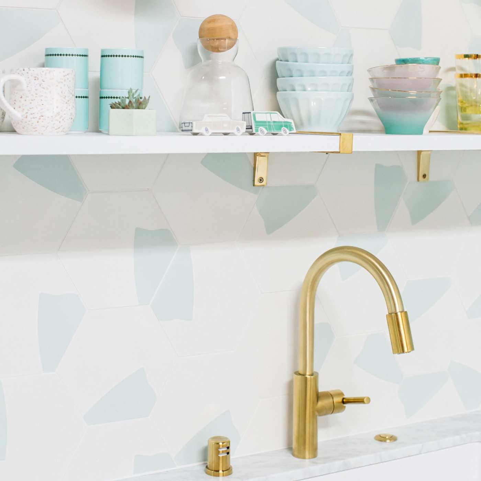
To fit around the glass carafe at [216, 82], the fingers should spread 0.14 m.
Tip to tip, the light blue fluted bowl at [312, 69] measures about 0.14 m.
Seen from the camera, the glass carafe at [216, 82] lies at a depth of 1.87 m.
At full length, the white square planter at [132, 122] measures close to 0.08 m.
